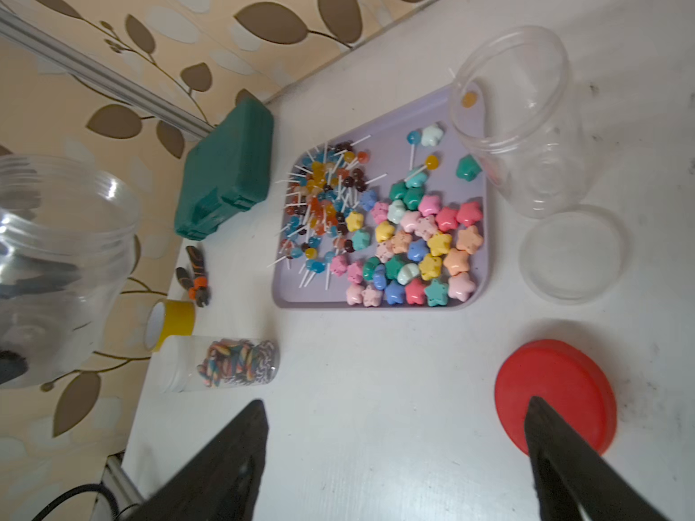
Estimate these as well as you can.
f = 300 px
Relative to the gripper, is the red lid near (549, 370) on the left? No
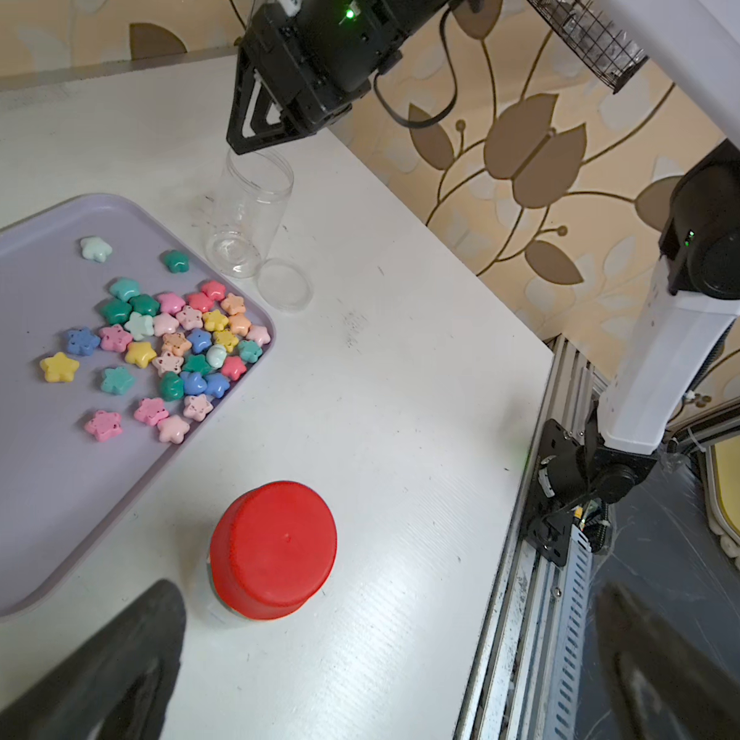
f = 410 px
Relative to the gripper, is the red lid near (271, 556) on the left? Yes
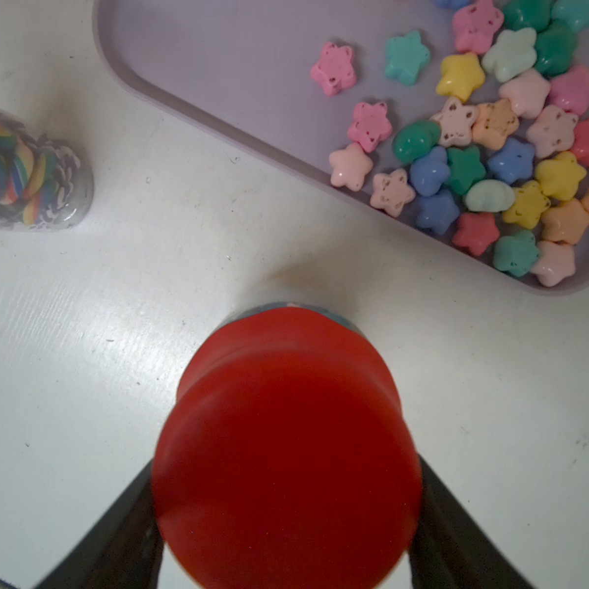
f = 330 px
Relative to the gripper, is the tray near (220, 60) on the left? Yes
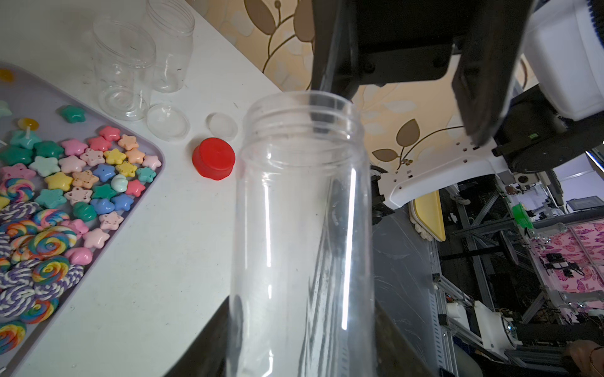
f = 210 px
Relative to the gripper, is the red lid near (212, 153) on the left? Yes
